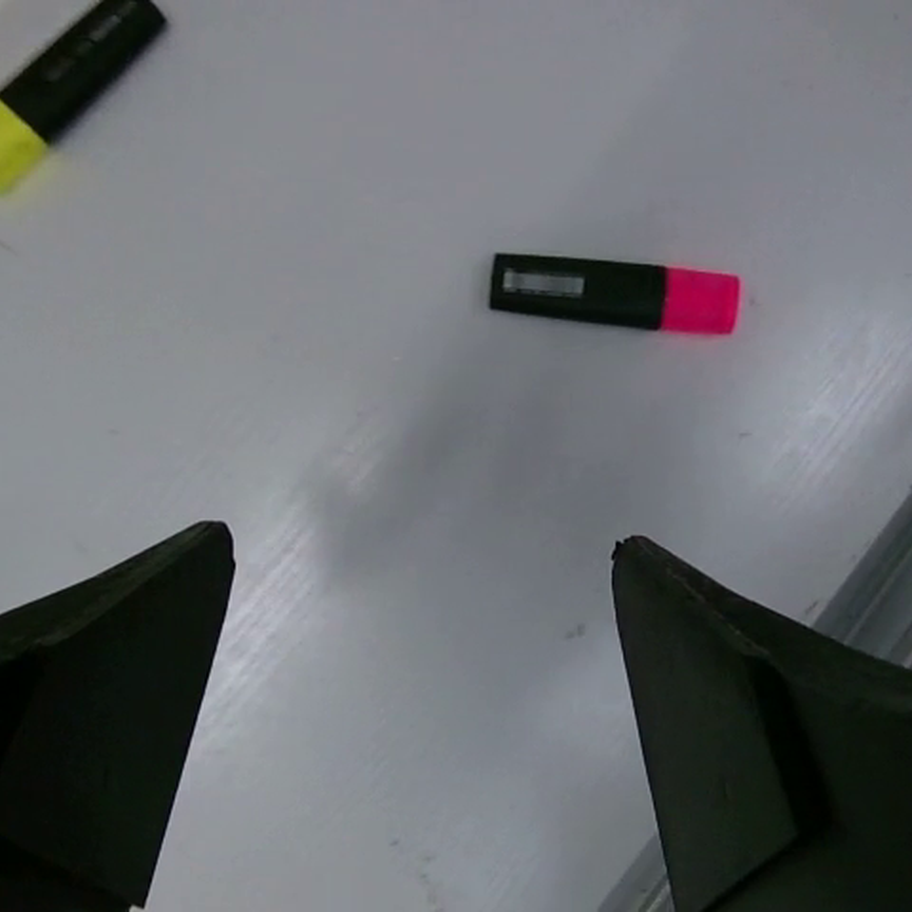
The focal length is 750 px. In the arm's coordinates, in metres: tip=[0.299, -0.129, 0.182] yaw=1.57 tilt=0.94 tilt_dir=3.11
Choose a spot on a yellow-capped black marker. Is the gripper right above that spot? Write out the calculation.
Yellow-capped black marker: at (23, 118)
Spot straight below the gripper: (419, 522)
Gap right in the image ≈ -0.161 m
Gap up in the image ≈ 0.161 m
Image right, in the arm's axes = (cos(yaw), sin(yaw)) = (cos(1.57), sin(1.57)) = (0.001, 1.000)
Image up, in the arm's axes = (-sin(yaw), cos(yaw)) = (-1.000, 0.001)
Move = gap right * image right + gap up * image up = -0.161 * (0.001, 1.000) + 0.161 * (-1.000, 0.001) = (-0.161, -0.161) m
Goal = tip + move = (0.299, -0.129) + (-0.161, -0.161) = (0.138, -0.290) m
Distance to move = sqrt((-0.161)^2 + (-0.161)^2) = 0.228 m
Lined up (within 0.02 m)? 0.228 >= 0.02, so no
